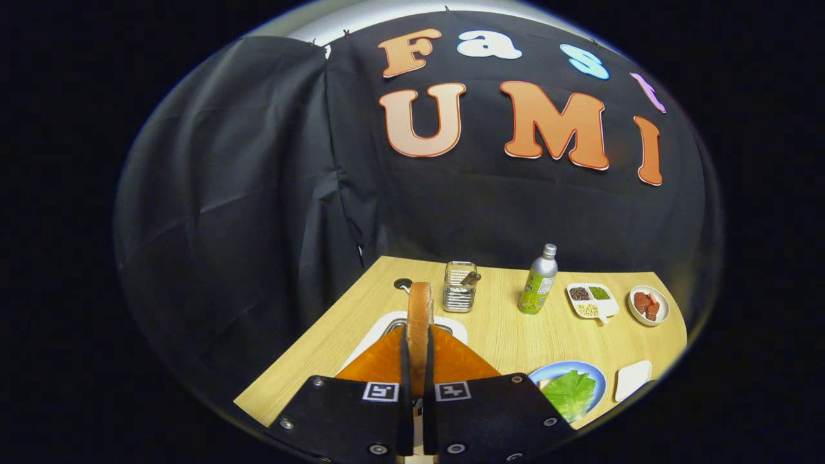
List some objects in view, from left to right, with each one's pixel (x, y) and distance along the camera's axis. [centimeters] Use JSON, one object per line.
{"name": "white divided tray", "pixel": [381, 327], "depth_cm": 24.7}
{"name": "orange letter", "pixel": [402, 137], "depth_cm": 67.7}
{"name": "green bottle", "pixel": [543, 270], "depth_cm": 38.5}

